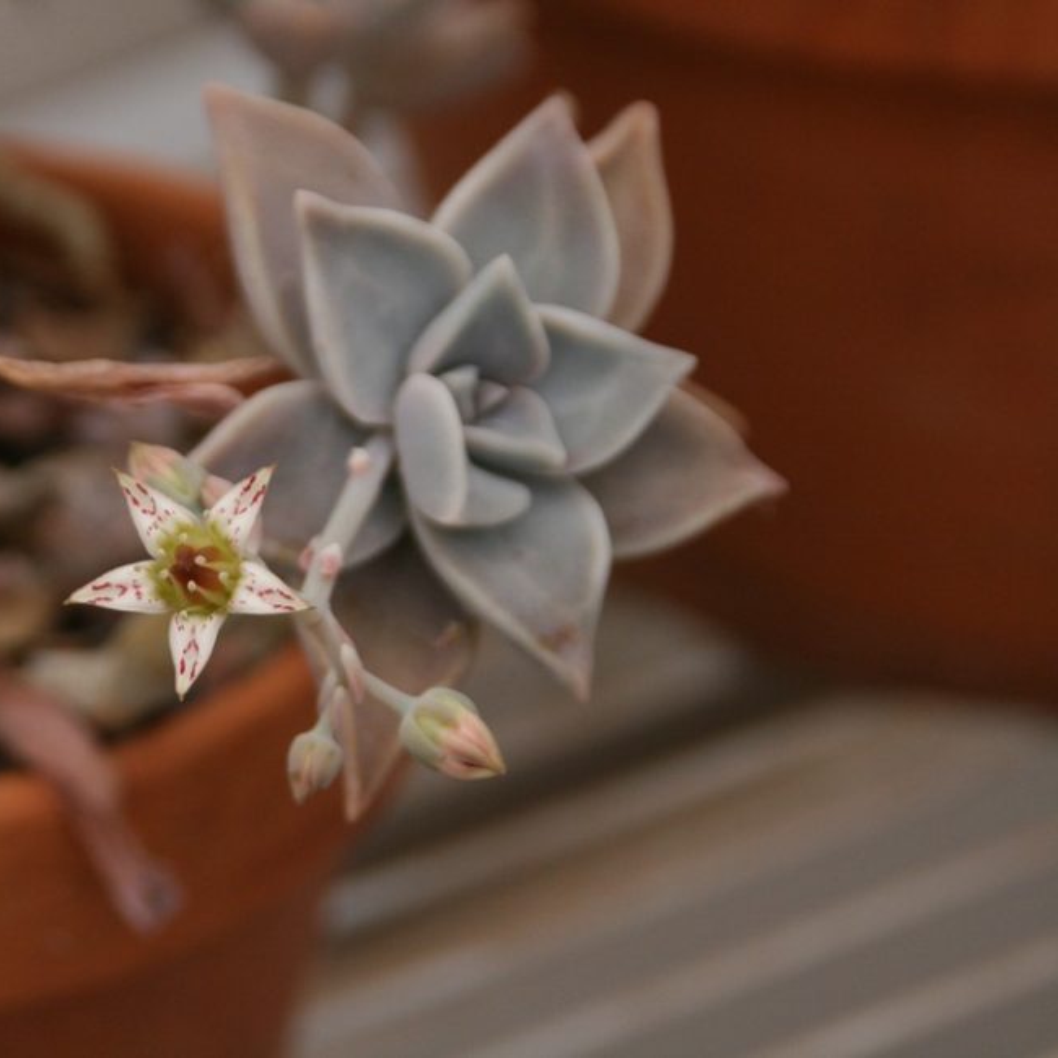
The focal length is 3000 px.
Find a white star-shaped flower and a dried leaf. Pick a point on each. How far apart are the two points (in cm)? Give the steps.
White star-shaped flower: pixel (194, 568), depth ≈ 24.1 cm
Dried leaf: pixel (140, 380), depth ≈ 25.4 cm
Offset across the image ≈ 1.7 cm
Depth offset = 25.4 - 24.1 = 1.3 cm
Distance = √(offset across the image² + depth offset²) = √(1.7² + 1.3²) = 2.1 cm
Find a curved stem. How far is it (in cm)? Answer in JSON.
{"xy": [329, 562], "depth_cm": 24.3}
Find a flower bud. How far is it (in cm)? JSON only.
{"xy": [451, 736], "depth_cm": 23.9}
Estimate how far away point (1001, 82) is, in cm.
35.0
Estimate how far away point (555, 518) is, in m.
0.27
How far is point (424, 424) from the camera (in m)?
0.26
